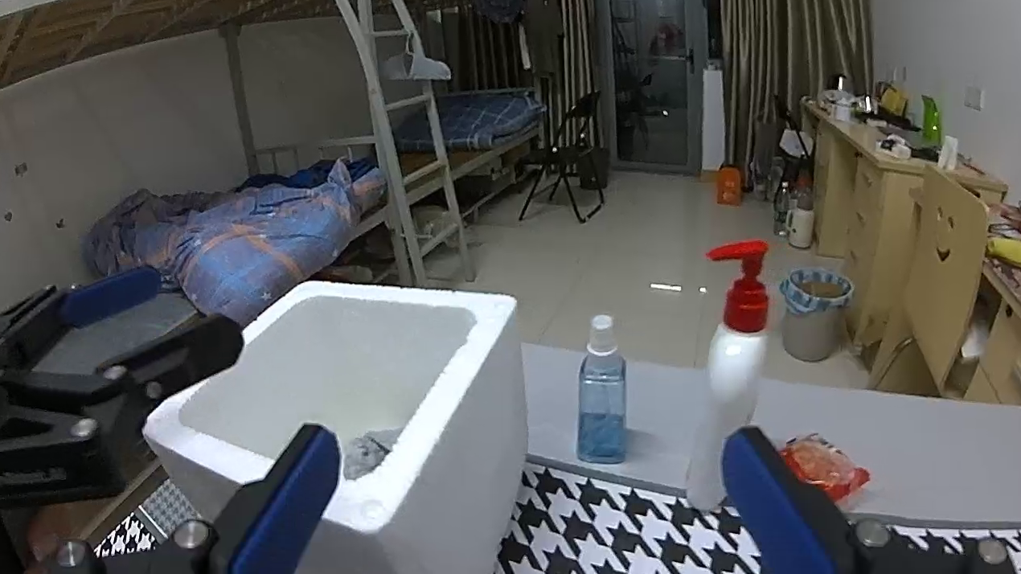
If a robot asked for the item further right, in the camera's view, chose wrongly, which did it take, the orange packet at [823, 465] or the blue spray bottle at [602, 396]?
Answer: the blue spray bottle
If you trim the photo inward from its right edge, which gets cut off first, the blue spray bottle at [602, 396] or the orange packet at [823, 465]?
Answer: the orange packet
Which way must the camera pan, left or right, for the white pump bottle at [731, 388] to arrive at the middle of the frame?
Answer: right
